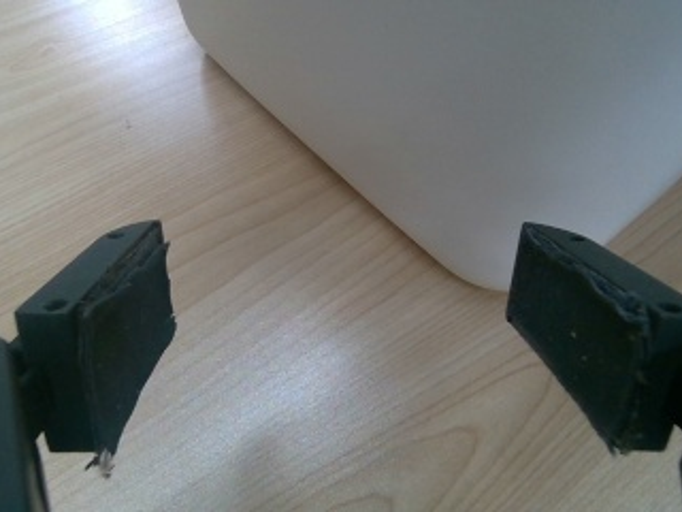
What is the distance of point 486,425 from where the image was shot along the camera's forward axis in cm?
16.2

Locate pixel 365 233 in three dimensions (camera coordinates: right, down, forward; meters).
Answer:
(0.010, -0.010, 0.202)

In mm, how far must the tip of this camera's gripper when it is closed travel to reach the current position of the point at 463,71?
59

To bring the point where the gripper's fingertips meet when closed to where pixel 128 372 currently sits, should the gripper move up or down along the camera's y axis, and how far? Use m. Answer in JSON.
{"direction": "down", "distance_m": 0.026}

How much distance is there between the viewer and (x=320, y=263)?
19.3cm

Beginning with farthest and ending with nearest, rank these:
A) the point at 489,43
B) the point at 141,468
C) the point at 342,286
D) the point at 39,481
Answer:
1. the point at 342,286
2. the point at 141,468
3. the point at 489,43
4. the point at 39,481

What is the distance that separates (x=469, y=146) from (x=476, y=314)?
72mm

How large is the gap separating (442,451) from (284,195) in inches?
4.86

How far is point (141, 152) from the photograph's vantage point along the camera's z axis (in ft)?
0.732

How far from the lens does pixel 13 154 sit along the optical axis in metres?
0.220

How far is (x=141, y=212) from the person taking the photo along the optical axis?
0.204 m

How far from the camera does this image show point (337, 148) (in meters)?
0.194

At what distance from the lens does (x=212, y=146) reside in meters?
0.226

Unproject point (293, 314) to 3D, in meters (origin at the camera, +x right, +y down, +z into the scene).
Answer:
(-0.019, 0.023, 0.181)

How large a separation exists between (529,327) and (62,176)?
0.701 ft

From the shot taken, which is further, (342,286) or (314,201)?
(314,201)

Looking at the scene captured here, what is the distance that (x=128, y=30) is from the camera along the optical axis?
274 millimetres

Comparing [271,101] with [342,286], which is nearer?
[342,286]

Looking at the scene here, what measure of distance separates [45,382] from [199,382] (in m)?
0.099

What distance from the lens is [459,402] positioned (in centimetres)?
16.5

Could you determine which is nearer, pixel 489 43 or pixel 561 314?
pixel 561 314

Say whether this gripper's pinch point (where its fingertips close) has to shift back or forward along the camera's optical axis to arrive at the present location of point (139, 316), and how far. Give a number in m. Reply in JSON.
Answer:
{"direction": "back", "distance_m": 0.020}

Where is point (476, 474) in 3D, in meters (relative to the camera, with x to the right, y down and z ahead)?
(0.044, 0.071, 0.153)

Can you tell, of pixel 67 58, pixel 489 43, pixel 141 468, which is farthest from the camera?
pixel 67 58

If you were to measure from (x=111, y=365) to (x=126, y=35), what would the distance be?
264 mm

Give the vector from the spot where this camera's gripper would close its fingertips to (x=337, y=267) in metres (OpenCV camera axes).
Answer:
(0.001, 0.009, 0.085)

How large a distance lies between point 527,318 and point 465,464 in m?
0.075
